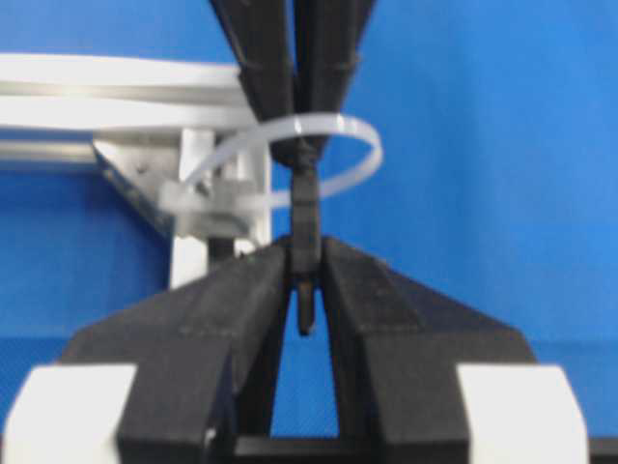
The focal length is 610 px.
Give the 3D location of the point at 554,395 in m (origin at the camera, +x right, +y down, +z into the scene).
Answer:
(0.027, 0.017, 0.064)

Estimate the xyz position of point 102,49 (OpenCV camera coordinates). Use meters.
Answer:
(-0.078, -0.071, 0.244)

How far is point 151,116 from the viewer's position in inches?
7.81

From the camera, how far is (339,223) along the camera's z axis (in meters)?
0.222

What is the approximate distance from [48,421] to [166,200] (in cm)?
11.7

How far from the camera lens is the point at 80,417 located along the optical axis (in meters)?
0.062

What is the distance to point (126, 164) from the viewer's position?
196mm

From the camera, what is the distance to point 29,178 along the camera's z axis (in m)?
0.217

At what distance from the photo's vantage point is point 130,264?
0.678 feet

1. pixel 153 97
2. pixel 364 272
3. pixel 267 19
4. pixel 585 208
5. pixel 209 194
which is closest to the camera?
pixel 364 272

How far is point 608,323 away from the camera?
217 millimetres

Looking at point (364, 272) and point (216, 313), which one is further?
point (364, 272)

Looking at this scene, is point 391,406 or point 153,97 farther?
point 153,97

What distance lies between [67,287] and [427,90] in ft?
0.523

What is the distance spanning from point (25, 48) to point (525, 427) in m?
0.238

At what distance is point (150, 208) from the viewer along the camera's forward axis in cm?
19.5

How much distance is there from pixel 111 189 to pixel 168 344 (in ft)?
0.515

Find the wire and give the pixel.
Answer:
(305,217)
